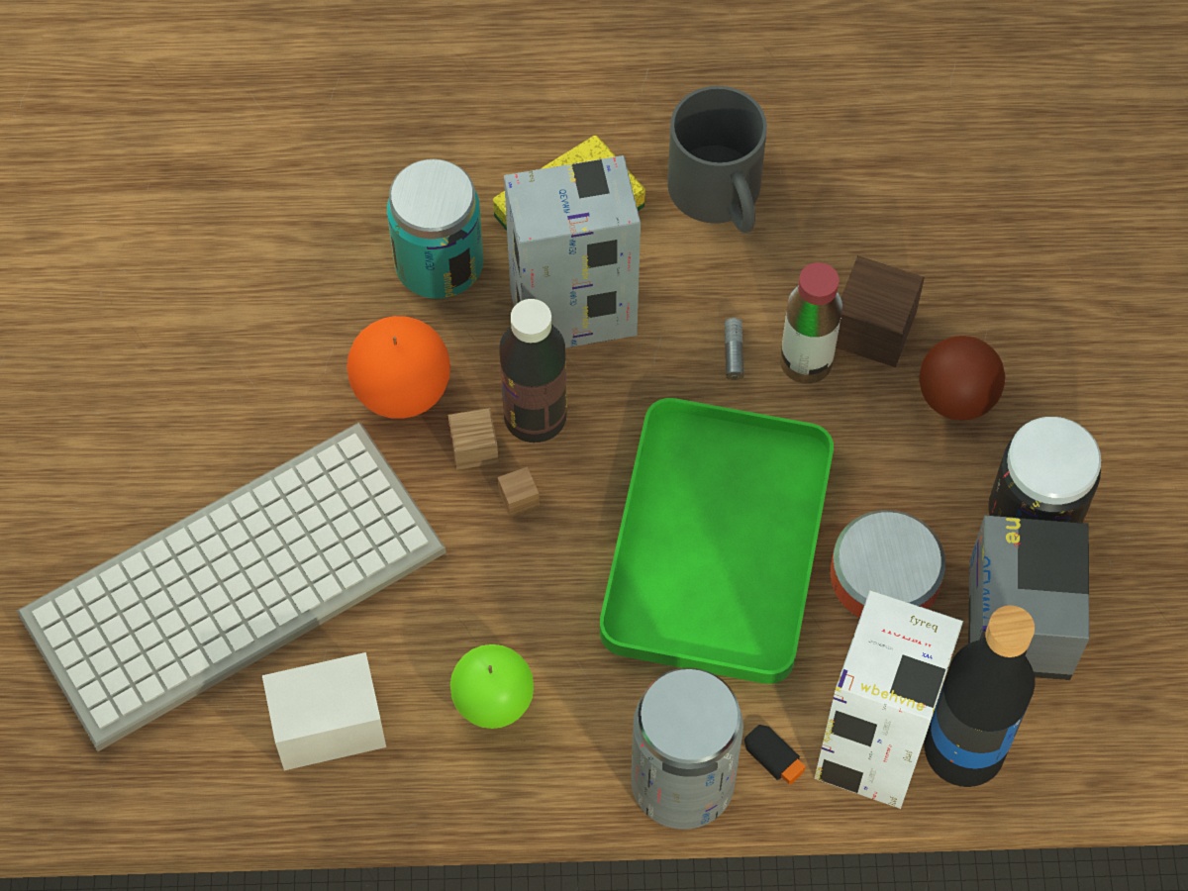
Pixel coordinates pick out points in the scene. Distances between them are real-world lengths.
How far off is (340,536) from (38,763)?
0.28 m

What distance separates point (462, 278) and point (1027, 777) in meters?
0.59

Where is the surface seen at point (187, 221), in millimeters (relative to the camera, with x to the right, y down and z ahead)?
(-336, -186, 2045)

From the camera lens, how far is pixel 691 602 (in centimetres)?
188.5

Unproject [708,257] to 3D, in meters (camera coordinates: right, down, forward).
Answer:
(0.094, -0.154, 2.030)

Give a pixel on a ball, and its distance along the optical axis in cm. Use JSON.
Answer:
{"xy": [961, 377], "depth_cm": 190.7}

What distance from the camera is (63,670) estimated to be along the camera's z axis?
6.060ft

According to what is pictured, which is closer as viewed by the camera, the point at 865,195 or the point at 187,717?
the point at 187,717

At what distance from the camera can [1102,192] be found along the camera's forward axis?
2.06 meters

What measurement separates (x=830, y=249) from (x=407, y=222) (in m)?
0.36

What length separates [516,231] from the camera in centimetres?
184.1

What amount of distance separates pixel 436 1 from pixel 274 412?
421mm

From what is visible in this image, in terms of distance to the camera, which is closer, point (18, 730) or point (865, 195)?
point (18, 730)

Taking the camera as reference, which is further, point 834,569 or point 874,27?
point 874,27

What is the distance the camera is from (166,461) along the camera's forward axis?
6.375 ft

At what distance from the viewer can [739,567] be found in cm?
189.8

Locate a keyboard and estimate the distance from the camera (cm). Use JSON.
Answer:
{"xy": [229, 584], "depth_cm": 187.6}

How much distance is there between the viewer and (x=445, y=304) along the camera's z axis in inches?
79.10

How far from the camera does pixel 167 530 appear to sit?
1.90m
